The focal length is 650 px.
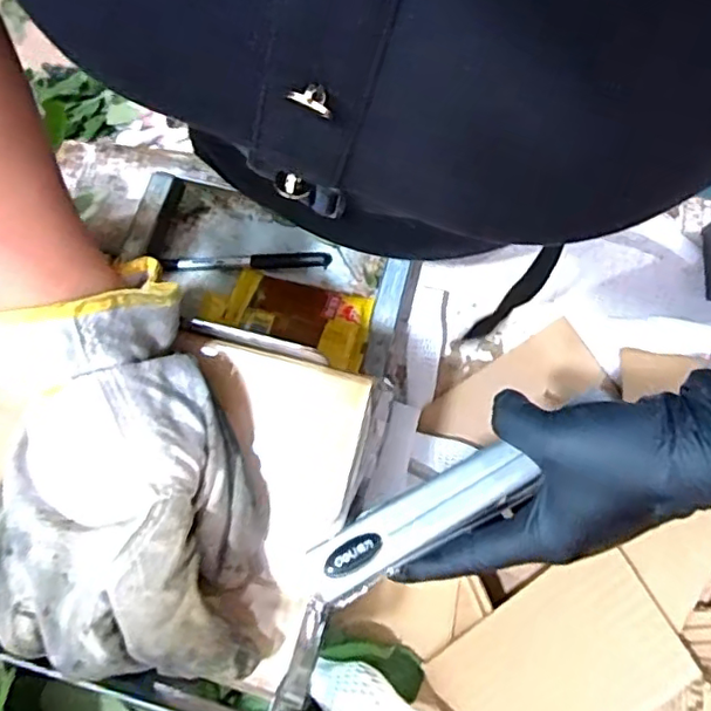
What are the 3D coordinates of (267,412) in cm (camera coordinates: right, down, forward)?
(-4.2, 2.4, 34.5)

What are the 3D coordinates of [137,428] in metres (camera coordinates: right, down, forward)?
(-0.089, 0.025, 0.294)

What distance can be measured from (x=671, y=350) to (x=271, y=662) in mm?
338

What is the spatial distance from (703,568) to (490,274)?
0.236m

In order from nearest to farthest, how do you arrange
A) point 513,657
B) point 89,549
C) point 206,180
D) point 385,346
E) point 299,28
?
1. point 299,28
2. point 89,549
3. point 513,657
4. point 385,346
5. point 206,180

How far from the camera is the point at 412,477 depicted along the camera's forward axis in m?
0.470

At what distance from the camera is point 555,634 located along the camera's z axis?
40.3 cm

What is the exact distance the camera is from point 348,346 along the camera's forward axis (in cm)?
48.3

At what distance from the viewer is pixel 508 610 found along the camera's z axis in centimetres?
42.1

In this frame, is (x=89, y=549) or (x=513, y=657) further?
(x=513, y=657)

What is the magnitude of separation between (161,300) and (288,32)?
6.46 inches

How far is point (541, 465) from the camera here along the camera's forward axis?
0.300m

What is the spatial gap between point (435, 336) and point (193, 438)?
0.769ft

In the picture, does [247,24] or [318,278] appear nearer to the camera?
[247,24]

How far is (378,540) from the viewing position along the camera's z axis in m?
0.297

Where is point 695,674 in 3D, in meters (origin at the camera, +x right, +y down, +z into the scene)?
(0.173, 0.153, 0.359)

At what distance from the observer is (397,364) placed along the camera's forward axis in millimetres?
501

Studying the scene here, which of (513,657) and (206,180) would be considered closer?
(513,657)

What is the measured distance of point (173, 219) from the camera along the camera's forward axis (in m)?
0.535

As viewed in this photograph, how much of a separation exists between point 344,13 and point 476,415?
0.366 m

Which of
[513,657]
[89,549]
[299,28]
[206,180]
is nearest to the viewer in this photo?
[299,28]

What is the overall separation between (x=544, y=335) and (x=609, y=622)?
190 millimetres

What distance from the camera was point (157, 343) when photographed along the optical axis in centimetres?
31.6
